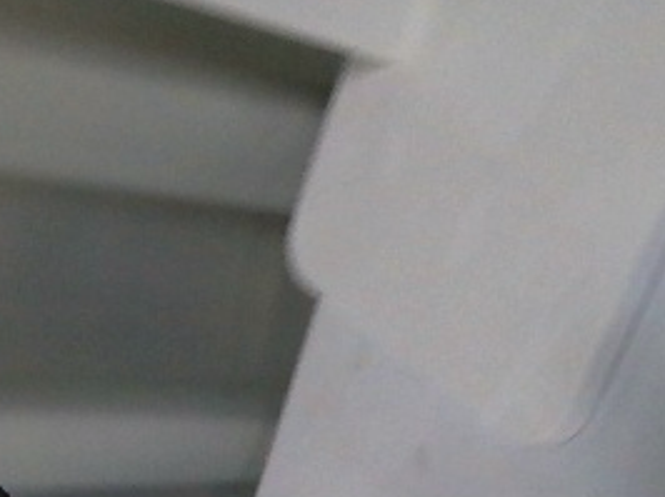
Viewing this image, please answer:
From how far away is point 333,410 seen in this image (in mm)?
418

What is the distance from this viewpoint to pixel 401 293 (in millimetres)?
357

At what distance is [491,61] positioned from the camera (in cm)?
34.5

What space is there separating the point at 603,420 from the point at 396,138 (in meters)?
0.13

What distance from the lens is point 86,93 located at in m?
0.40

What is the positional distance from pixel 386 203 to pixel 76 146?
0.433 ft

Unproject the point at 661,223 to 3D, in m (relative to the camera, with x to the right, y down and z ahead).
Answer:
(0.091, -0.007, 0.278)

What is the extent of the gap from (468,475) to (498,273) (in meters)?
0.08

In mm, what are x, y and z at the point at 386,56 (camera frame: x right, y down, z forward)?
(19, -67, 361)

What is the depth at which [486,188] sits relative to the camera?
0.34 metres

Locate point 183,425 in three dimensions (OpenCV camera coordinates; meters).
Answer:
(-0.073, 0.087, 0.484)

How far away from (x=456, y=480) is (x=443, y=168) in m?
0.11

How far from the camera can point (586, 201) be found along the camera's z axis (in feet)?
0.98

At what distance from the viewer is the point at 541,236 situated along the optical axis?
0.31m

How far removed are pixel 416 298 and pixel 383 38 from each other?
0.298 feet

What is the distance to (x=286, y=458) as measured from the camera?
1.441ft

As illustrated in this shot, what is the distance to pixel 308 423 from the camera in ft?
1.41
